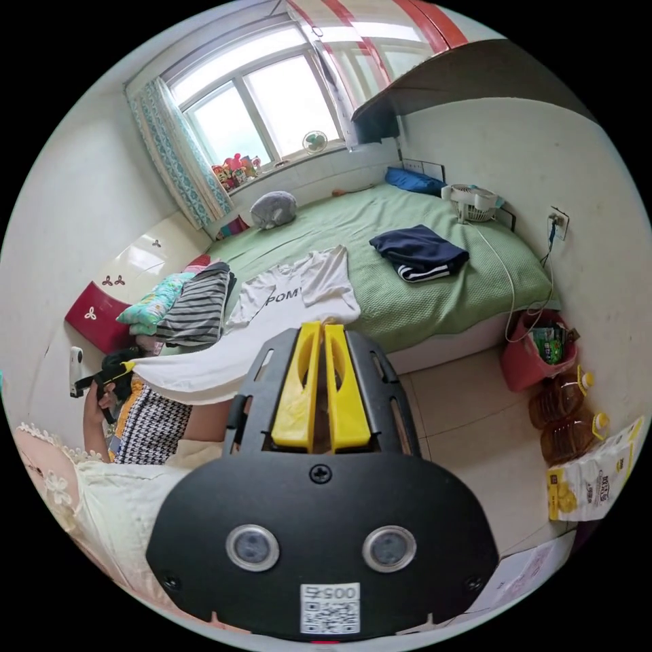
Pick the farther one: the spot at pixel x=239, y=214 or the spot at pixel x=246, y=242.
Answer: The spot at pixel x=239, y=214 is more distant.
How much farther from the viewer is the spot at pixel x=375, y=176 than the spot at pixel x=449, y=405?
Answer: The spot at pixel x=375, y=176 is farther by 26.9 inches.
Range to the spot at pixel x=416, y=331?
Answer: 17.9 inches, roughly.
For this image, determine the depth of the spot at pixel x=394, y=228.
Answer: I'd say 27.9 inches.
